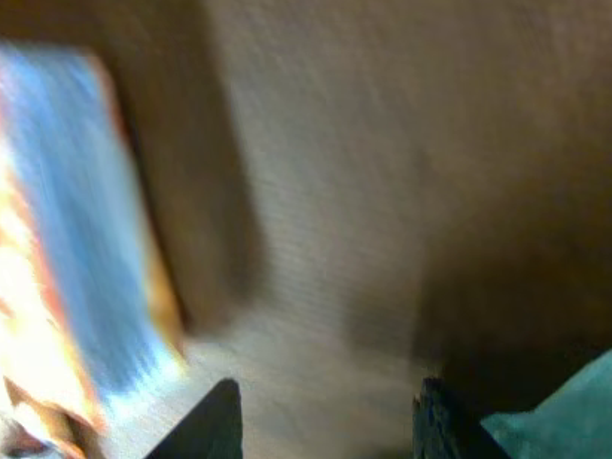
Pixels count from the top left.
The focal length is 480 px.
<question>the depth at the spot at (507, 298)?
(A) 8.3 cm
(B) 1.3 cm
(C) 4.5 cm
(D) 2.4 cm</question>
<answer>A</answer>
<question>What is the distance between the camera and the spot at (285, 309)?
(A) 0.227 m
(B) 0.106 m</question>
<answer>B</answer>
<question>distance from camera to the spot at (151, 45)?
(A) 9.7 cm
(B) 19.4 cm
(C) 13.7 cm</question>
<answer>A</answer>
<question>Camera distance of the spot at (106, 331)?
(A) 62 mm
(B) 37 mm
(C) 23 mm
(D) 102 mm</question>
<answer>D</answer>
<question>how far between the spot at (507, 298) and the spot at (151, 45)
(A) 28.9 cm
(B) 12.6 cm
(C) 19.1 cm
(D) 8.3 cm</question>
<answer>D</answer>
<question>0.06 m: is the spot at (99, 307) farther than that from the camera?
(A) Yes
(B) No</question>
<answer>A</answer>
